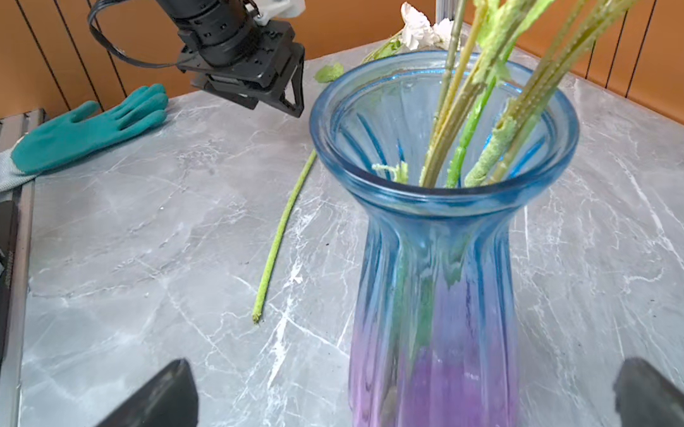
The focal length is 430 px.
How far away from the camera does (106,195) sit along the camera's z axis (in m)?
0.51

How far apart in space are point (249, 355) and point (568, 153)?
0.946 feet

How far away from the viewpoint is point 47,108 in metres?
0.68

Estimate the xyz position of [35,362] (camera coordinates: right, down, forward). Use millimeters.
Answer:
(-221, 98, 375)

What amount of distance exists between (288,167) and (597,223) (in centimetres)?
34.1

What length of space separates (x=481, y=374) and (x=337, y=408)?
13.6cm

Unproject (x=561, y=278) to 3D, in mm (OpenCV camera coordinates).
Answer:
(194, 54, 364)

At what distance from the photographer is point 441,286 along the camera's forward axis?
6.80 inches

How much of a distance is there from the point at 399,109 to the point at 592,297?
265mm

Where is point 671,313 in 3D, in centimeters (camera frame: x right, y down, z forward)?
(27.0, 7.8, 32.8)

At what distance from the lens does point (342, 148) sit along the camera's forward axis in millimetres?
165

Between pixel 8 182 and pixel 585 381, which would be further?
pixel 8 182

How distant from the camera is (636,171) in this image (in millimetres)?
445

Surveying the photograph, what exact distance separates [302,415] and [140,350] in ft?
0.46

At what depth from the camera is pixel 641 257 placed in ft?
1.21

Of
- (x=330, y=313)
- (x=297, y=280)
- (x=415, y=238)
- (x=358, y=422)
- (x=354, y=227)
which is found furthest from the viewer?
(x=354, y=227)

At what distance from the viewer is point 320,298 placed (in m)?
0.38

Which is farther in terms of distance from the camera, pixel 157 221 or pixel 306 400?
pixel 157 221

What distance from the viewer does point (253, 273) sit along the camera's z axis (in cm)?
41.0

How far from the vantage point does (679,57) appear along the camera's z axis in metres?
0.50

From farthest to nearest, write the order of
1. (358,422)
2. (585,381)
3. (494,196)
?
(585,381) → (358,422) → (494,196)

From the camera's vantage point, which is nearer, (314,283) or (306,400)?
(306,400)

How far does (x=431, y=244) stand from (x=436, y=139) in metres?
0.04
